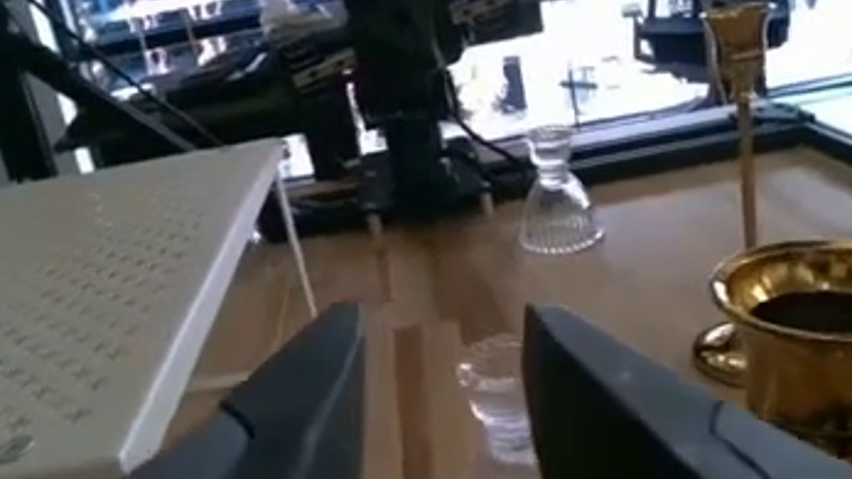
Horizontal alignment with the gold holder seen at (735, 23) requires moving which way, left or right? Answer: right
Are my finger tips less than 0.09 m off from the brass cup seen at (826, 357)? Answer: Yes.
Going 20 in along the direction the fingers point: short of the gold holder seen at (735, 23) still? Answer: No.
